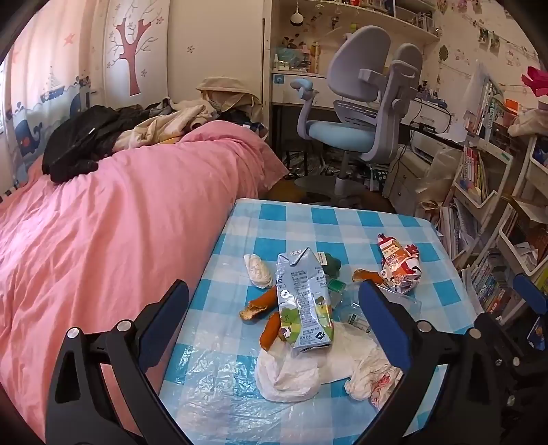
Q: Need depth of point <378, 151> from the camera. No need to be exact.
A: approximately 62 centimetres
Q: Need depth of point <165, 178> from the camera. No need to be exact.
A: approximately 45 centimetres
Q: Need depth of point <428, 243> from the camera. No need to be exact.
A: approximately 39 centimetres
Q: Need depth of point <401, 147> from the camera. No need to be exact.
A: approximately 116 centimetres
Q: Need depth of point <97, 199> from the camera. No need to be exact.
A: approximately 40 centimetres
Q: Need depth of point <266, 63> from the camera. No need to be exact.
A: approximately 92 centimetres
